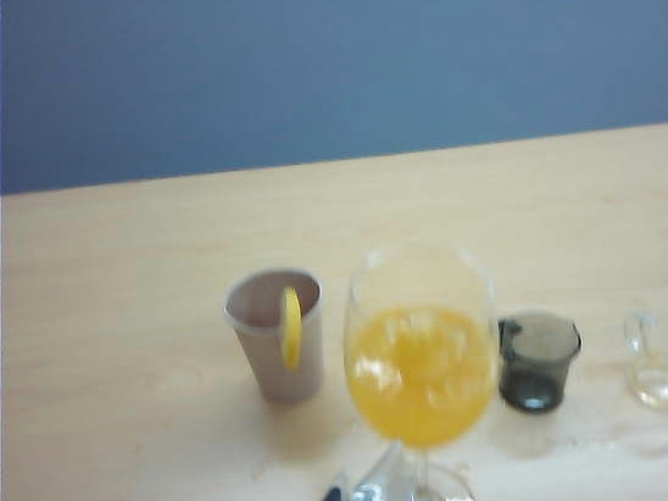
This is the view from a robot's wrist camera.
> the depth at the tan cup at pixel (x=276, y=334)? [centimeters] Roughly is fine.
38
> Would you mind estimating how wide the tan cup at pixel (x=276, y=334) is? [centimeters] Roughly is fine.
6
